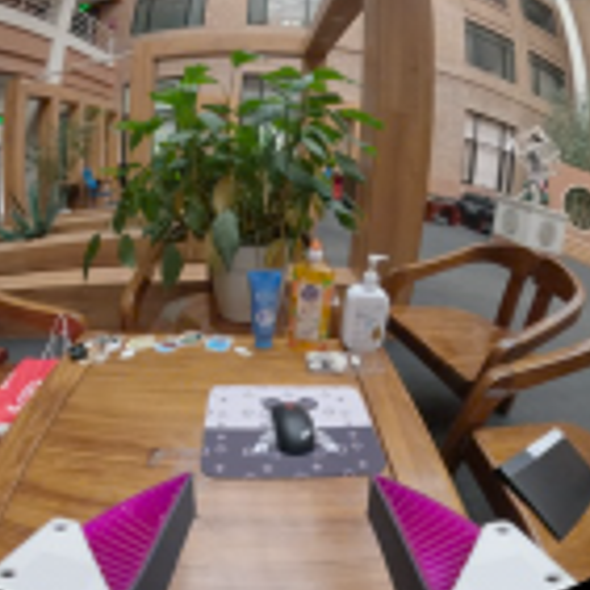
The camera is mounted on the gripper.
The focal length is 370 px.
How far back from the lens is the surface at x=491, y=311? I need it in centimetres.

About 258.6 centimetres from the camera.

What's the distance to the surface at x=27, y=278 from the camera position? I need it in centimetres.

I'd say 176.0 centimetres.

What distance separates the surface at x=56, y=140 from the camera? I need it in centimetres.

476.5 centimetres.

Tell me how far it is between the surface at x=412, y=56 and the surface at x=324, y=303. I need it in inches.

My estimate is 60.3 inches.

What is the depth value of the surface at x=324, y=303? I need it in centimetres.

Close to 70.9 centimetres.

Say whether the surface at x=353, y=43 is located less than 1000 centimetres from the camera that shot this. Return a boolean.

True

